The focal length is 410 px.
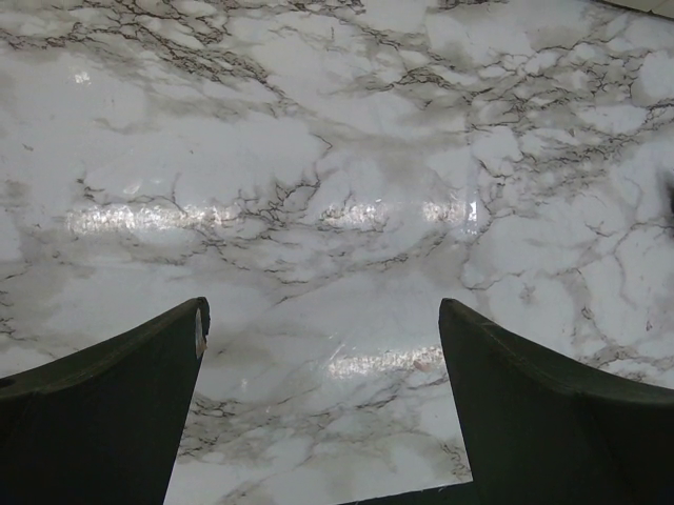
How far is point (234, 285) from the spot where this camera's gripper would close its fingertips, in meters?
0.135

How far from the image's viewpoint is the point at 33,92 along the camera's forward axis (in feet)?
0.792

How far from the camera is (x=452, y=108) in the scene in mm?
313

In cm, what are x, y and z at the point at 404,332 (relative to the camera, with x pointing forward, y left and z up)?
(30.0, -4.7, -5.5)

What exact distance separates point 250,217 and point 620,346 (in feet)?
1.075

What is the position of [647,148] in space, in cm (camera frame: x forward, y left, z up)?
(36.2, -27.3, 9.7)

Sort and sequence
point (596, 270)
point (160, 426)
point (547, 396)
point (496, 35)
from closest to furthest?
1. point (547, 396)
2. point (160, 426)
3. point (496, 35)
4. point (596, 270)

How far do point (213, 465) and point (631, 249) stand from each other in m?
0.376

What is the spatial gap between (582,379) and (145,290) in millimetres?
245

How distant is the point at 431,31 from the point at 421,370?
10.04 inches

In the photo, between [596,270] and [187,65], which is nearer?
[187,65]

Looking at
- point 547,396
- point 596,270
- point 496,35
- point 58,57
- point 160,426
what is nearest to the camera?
point 547,396

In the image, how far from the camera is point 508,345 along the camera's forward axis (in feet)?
0.317

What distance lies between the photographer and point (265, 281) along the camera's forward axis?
27.5cm

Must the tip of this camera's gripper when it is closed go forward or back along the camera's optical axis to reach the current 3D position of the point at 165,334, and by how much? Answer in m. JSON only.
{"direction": "back", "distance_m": 0.033}

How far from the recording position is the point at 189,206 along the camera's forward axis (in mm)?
263

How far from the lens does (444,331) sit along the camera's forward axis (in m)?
0.143

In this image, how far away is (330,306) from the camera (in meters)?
0.286

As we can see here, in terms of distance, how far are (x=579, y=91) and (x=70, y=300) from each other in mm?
413

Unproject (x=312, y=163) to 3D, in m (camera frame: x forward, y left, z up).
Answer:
(0.284, 0.019, 0.065)

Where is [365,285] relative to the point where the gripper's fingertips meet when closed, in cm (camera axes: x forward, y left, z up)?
(14.4, -2.5, -0.1)

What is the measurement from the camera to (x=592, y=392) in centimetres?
6.6

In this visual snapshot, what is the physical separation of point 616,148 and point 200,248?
35.3 cm

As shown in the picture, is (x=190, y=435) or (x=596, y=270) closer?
(x=190, y=435)

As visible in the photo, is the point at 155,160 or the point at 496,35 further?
the point at 496,35

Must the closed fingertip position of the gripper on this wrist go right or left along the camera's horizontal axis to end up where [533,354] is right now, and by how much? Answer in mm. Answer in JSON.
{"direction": "right", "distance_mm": 50}

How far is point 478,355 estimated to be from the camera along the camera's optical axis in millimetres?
107
